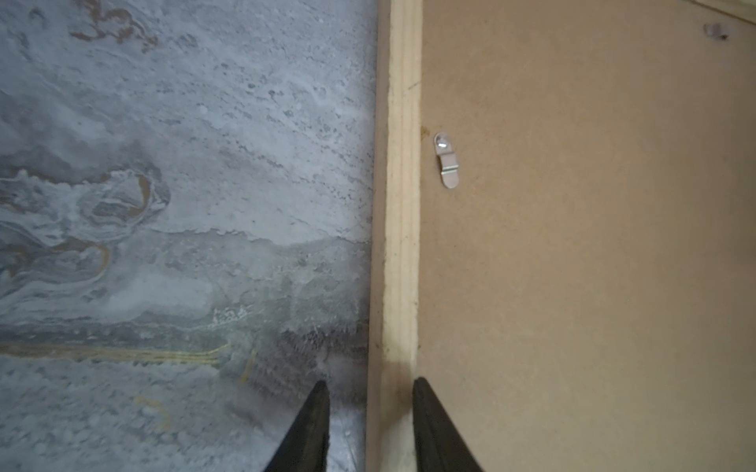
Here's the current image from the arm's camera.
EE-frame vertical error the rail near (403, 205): 5 centimetres up
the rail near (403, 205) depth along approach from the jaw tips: 4 centimetres
